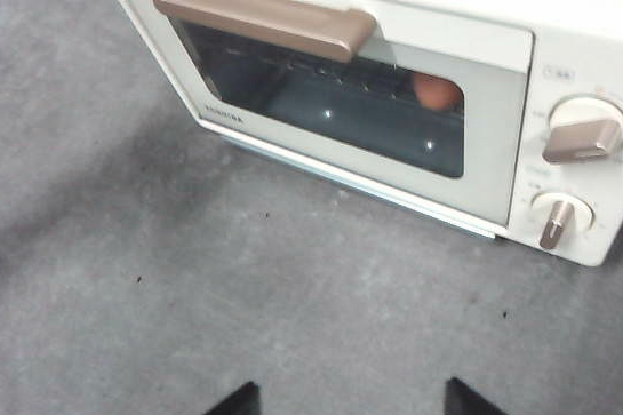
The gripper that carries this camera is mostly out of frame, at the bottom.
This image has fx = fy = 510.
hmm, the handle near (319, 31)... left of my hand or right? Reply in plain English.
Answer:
In the photo, the handle near (319, 31) is found to the left of the gripper.
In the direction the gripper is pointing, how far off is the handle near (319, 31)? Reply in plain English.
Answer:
Along the tool axis, the handle near (319, 31) sits beyond the tool tip by 17.7 centimetres.
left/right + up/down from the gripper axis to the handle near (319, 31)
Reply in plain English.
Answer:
The alignment correction needed for the handle near (319, 31) in the gripper's own frame is 1.5 centimetres left and 9.1 centimetres up.
